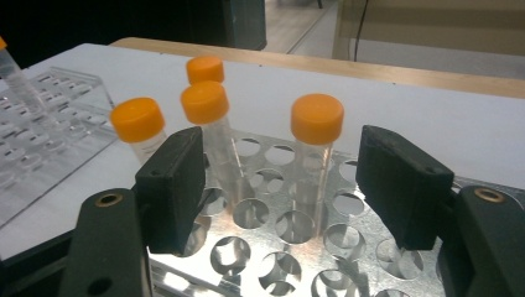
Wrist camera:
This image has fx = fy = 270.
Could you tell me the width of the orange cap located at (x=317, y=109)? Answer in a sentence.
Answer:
A grasp on the orange cap located at (x=317, y=109) requires a jaw opening of about 0.8 inches.
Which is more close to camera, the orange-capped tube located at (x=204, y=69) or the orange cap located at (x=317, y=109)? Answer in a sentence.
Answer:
The orange-capped tube located at (x=204, y=69) and the orange cap located at (x=317, y=109) differ in depth, and the closer of them is the orange cap.
